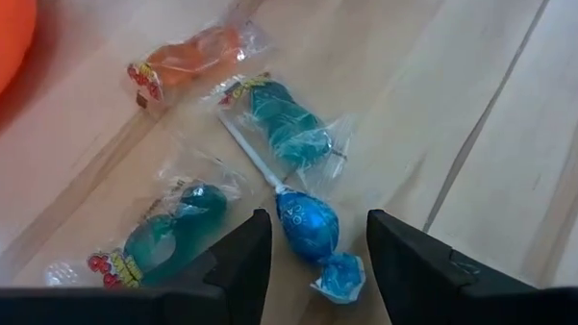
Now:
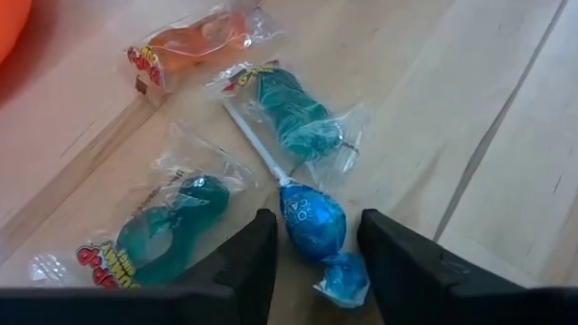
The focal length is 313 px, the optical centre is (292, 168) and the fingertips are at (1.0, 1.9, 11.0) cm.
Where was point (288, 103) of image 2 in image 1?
[279, 114]
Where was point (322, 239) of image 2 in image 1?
[316, 241]
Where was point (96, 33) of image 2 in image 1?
[98, 50]
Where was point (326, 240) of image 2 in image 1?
[320, 242]
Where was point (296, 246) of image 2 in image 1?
[294, 249]
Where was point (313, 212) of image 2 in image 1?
[307, 217]
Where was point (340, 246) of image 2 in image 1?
[334, 247]
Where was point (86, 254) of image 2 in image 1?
[96, 261]
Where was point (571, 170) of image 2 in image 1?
[549, 169]
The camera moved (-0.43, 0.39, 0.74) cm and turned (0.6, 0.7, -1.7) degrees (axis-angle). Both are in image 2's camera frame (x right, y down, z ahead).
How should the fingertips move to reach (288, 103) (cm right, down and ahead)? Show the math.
Same point in image 1: (279, 114)
Lens distortion: small
Corrected for the turn = (279, 114) rotated by (-0.6, -0.7, 1.7) degrees = (277, 117)
Disparity in y = 117 - 103 = 14 px
Pixels from centre = 117 - 168 = -51 px
Depth = (focal length * move down - pixels from centre * move ahead) / disparity = (313 * 0.39 - (-51) * 0.74) / 14 = (122.07 - (-37.74)) / 14 = 159.81 / 14 = 11.4 cm
Right of the camera = (x - centre x) * depth / focal length = (288 - 292) * 11.4 / 313 = -0.1 cm
Down from the camera = (y - centre y) * depth / focal length = (103 - 168) * 11.4 / 313 = -2.4 cm
From the fingertips = (right, down, depth) - fingertips = (-0.1, -2.4, 11.4) - (1.0, 1.9, 11.0) = (-1.1, -4.3, 0.4) cm
Would closing now pinch that exact spot? no
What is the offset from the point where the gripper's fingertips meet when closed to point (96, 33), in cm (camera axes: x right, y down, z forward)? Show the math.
Same point in image 1: (98, 50)
Lens distortion: small
Corrected for the turn = (98, 50) rotated by (-0.6, -0.7, 1.7) degrees = (97, 47)
Disparity in y = 47 - 33 = 14 px
Pixels from centre = 47 - 168 = -121 px
Depth = (focal length * move down - pixels from centre * move ahead) / disparity = (313 * 0.39 - (-121) * 0.74) / 14 = (122.07 - (-89.54)) / 14 = 211.61 / 14 = 15.1 cm
Right of the camera ~ -9.6 cm
Down from the camera ~ -6.6 cm
From the fingertips = (right, down, depth) - fingertips = (-9.6, -6.6, 15.1) - (1.0, 1.9, 11.0) = (-10.6, -8.5, 4.1) cm
Would closing now pinch that exact spot? no
